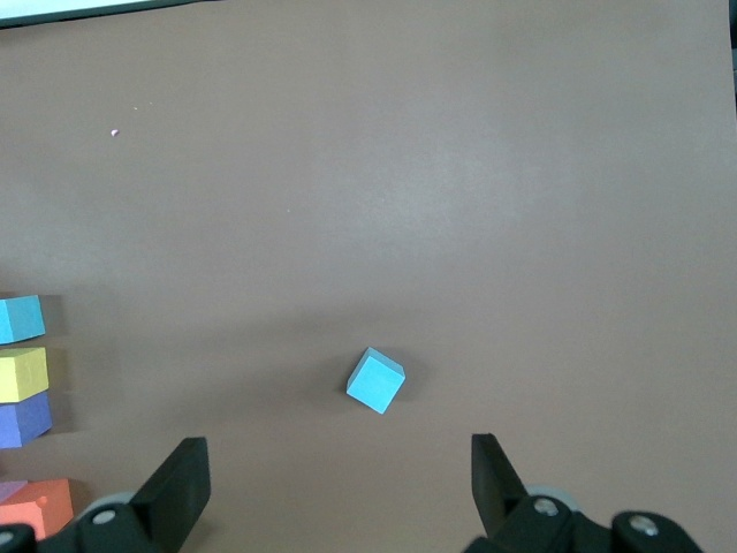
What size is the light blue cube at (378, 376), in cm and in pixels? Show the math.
Real size: about 6.9 cm
Edge pixels: (362, 402), (389, 359)
Size in pixels = sqrt((389 - 362)^2 + (402 - 359)^2) = 51 px
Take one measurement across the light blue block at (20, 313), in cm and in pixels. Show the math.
Real size: about 5.7 cm
Edge pixels: (18, 297), (23, 338)
Size in pixels = sqrt((23 - 18)^2 + (338 - 297)^2) = 41 px
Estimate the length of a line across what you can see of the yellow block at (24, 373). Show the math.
Real size: about 7.0 cm
Edge pixels: (24, 348), (24, 399)
Size in pixels = 399 - 348 = 51 px
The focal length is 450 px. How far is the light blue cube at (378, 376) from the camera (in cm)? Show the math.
Distance = focal length * real size / size in pixels = 450 * 6.9 / 51 = 60.9 cm
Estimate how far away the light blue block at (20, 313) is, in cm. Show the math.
Distance = focal length * real size / size in pixels = 450 * 5.7 / 41 = 62.6 cm
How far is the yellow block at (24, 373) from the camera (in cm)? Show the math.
Distance = focal length * real size / size in pixels = 450 * 7.0 / 51 = 61.8 cm
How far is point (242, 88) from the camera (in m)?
0.633
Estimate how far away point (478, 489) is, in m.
0.140
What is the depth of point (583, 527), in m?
0.102
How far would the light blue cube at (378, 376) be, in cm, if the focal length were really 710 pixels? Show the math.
Distance = focal length * real size / size in pixels = 710 * 6.9 / 51 = 96.1 cm
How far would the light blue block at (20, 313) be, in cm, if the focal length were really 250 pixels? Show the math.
Distance = focal length * real size / size in pixels = 250 * 5.7 / 41 = 34.8 cm
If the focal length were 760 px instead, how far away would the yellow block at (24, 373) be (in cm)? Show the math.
Distance = focal length * real size / size in pixels = 760 * 7.0 / 51 = 104.3 cm
